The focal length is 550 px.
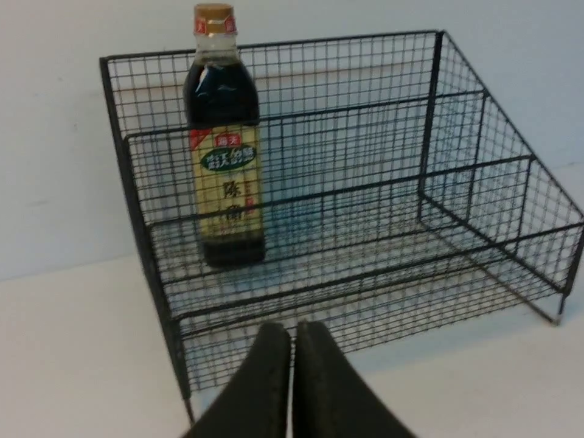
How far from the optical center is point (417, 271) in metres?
0.602

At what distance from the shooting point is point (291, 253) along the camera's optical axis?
24.60 inches

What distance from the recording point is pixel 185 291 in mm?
545

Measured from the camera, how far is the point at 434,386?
1.493ft

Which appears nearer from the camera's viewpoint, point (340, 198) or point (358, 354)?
point (358, 354)

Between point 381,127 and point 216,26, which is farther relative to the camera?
point 381,127

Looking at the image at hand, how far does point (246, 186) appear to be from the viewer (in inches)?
19.88

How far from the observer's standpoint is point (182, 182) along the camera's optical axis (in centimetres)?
59.5

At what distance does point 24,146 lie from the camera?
0.537 m

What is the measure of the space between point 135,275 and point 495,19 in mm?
522

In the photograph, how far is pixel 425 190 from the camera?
72.4 centimetres

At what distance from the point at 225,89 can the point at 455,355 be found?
30.4 centimetres

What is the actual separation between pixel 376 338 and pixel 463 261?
0.174 meters

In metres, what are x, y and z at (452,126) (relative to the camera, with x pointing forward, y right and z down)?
(0.710, 0.205, -0.119)

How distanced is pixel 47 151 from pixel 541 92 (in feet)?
2.065

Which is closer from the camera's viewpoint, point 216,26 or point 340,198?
point 216,26

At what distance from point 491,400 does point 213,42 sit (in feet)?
1.191

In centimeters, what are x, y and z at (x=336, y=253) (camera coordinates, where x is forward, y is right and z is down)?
(63.2, 5.1, 4.0)

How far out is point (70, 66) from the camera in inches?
20.43

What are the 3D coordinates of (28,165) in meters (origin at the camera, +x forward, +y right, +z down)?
(0.547, -0.263, -0.054)
